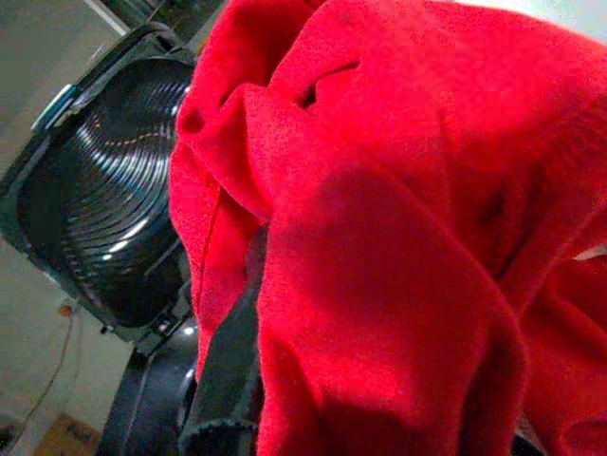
**Hey, which is nearer the camera, the spot at pixel (143, 79) or the spot at pixel (202, 253)?**
the spot at pixel (202, 253)

**how far apart the spot at pixel (54, 218) and the spot at pixel (166, 73)
(Unit: m)**
0.327 m

**What's the distance between the spot at pixel (202, 253) and the spot at pixel (143, 79), in m?**
0.669 m

**How far is the spot at pixel (54, 218) from me, looking through this camera, in m?**
0.691 m

